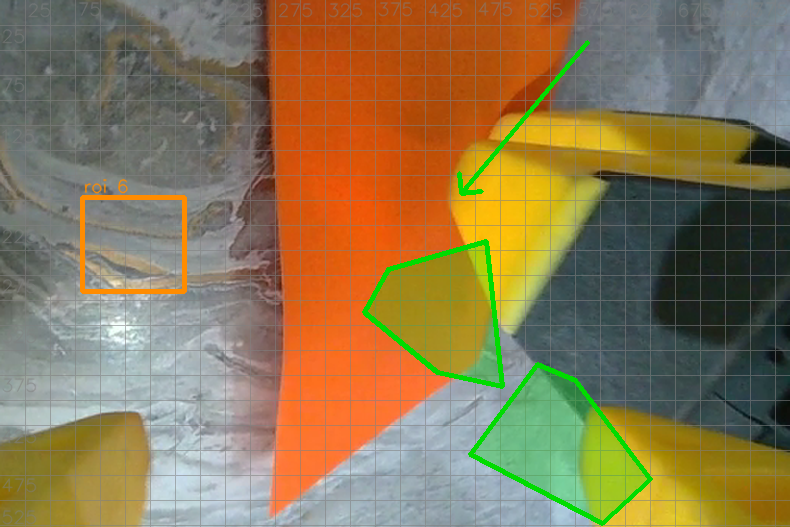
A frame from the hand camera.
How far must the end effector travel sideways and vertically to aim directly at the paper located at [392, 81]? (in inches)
The move is 0.3 inches right and 1.7 inches up.

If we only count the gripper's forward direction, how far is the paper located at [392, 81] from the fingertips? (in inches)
That'd be 2.4 inches.

